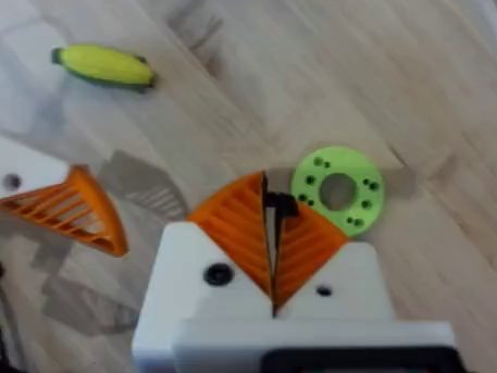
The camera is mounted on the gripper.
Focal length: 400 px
The yellow vegetable is approximately 3.6 centimeters in width.
A ruler laid along the yellow vegetable would read about 9.6 centimeters.
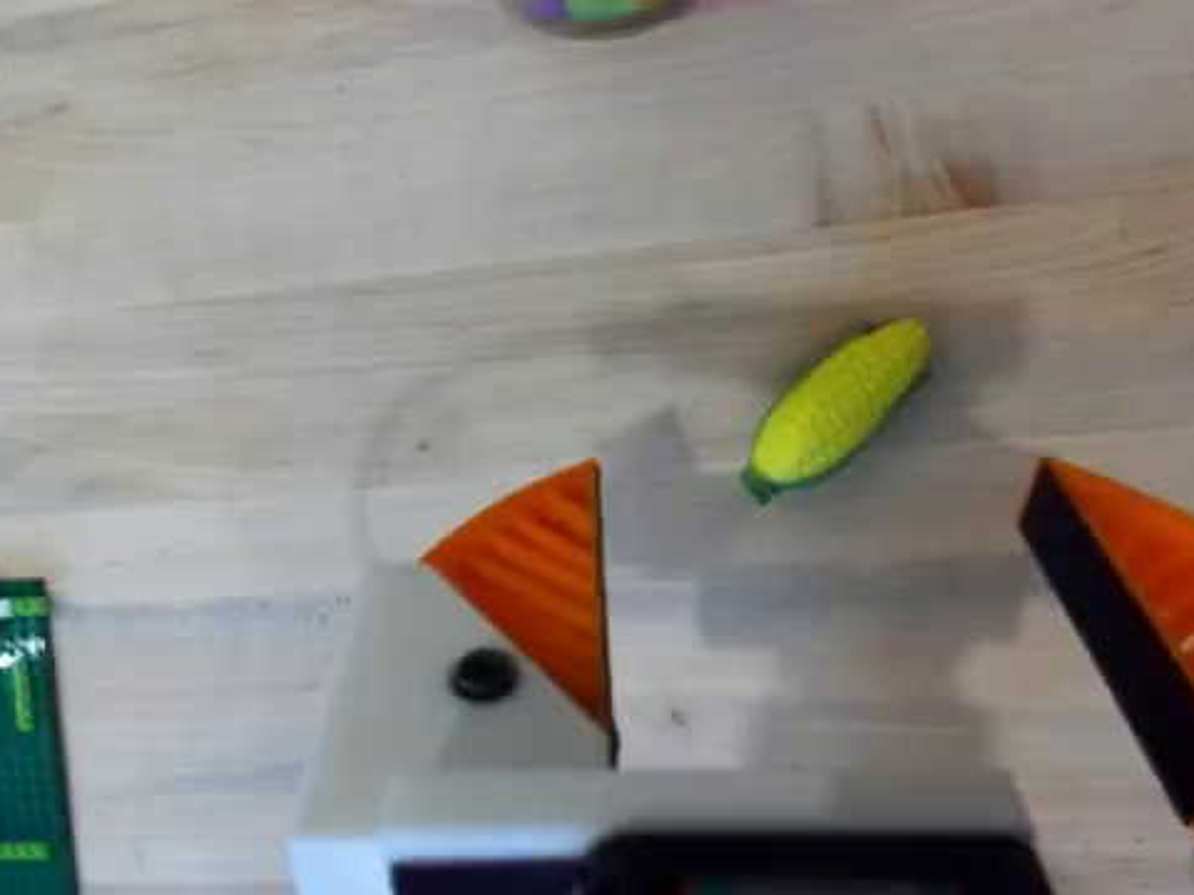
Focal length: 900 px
The vegetable is approximately 3.5 centimeters in width.
A ruler laid along the vegetable would read about 9.2 centimeters.
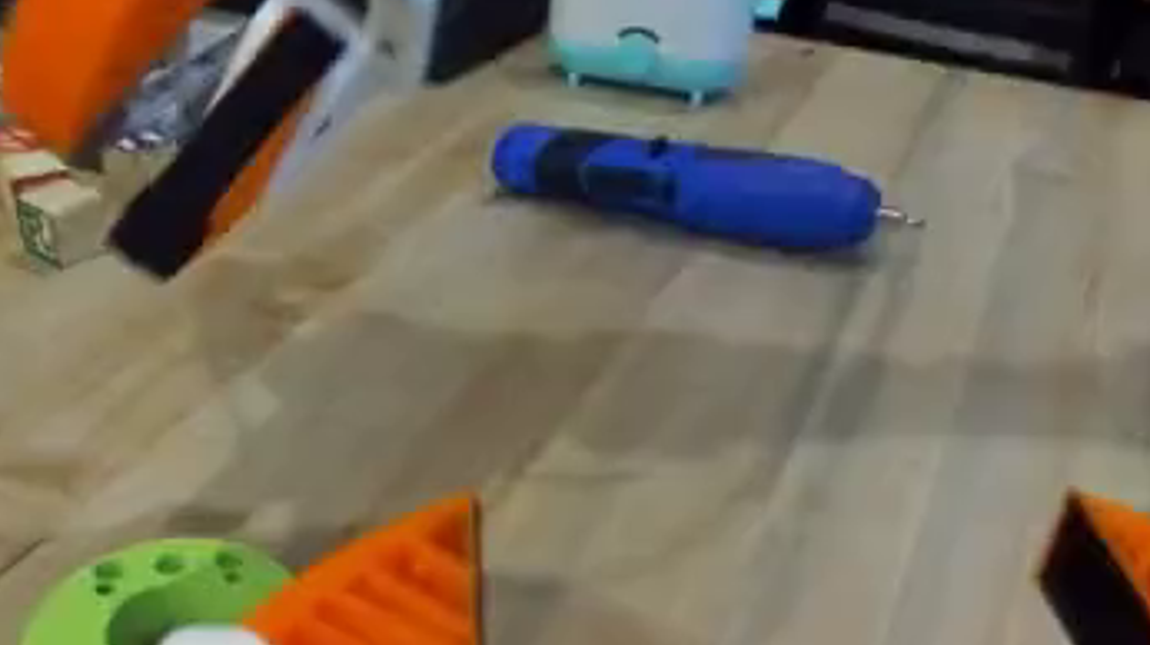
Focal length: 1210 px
The screwdriver is approximately 4.4 centimeters in width.
A ruler laid along the screwdriver would read about 20.7 centimeters.
